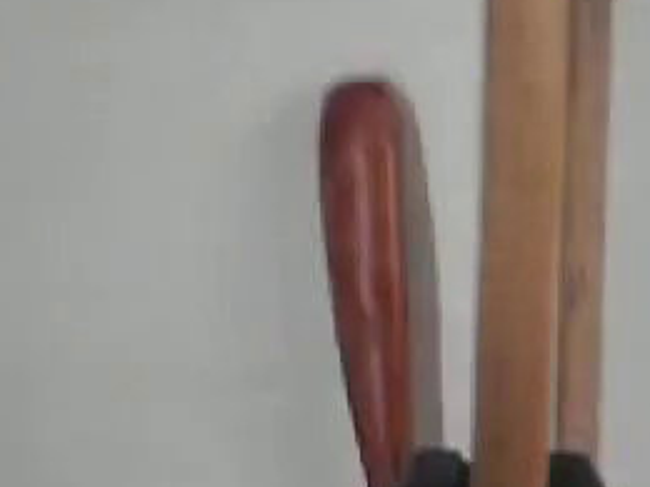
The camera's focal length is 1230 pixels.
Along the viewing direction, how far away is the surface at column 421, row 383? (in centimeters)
It's 22.6 centimeters away.
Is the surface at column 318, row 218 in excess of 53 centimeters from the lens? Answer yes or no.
No
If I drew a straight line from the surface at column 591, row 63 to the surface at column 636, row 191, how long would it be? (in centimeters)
About 2.3 centimeters apart.
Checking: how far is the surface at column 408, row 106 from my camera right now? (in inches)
The camera is 8.8 inches from the surface at column 408, row 106.
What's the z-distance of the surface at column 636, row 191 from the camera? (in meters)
The surface at column 636, row 191 sits about 0.208 meters away.
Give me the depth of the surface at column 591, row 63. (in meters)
Roughly 0.208 meters.
